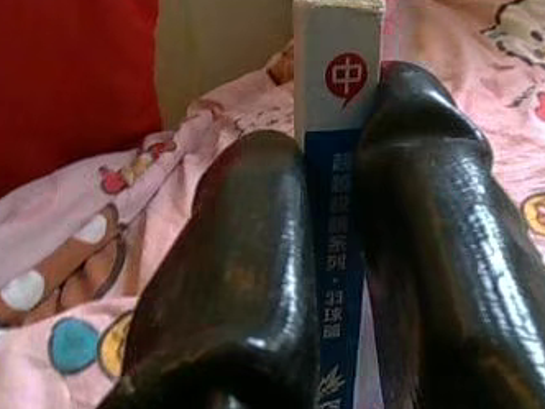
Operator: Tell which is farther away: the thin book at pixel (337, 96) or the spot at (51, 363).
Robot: the spot at (51, 363)
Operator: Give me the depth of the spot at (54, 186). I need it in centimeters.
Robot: about 76 cm
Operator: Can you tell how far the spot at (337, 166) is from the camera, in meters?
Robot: about 0.09 m
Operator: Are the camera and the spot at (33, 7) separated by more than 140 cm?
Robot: no
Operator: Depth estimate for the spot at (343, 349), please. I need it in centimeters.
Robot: about 10 cm
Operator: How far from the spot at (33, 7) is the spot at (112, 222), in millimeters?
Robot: about 228 mm
